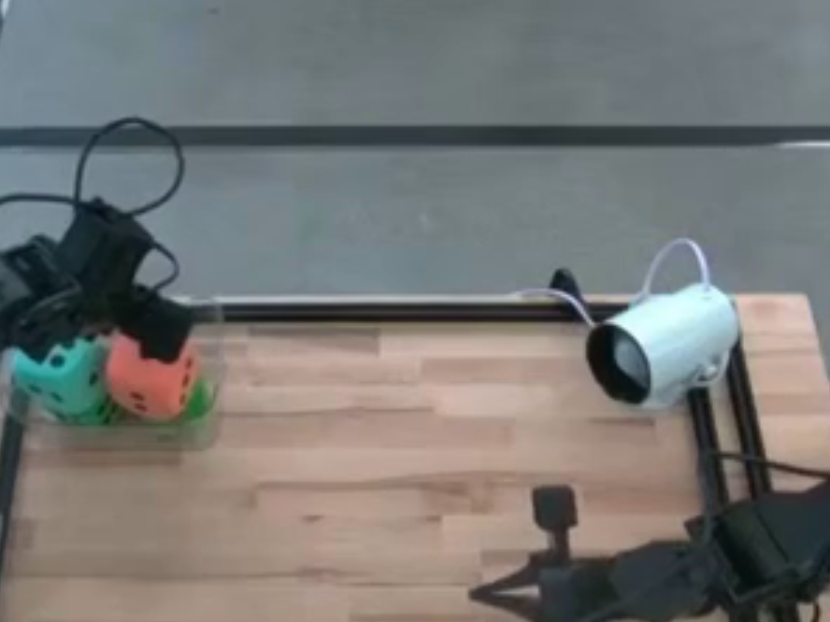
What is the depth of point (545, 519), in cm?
77.6
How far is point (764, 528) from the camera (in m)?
0.709
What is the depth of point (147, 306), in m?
0.914
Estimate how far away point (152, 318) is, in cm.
90.3
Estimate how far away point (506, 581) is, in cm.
80.8
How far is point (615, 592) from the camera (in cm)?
74.9
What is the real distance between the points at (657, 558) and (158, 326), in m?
0.523
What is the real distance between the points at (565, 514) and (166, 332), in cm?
42.8
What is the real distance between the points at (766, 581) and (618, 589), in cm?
11.3
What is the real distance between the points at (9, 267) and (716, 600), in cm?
64.9
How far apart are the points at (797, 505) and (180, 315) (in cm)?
58.6
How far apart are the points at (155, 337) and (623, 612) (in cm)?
51.6
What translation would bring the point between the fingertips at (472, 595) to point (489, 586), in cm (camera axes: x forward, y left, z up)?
-1.6, -1.3, 1.1
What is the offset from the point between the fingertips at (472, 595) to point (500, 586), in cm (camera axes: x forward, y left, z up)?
-2.3, -2.2, 1.2
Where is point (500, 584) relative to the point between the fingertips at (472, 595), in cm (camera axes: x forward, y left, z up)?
-2.2, -2.2, 1.4
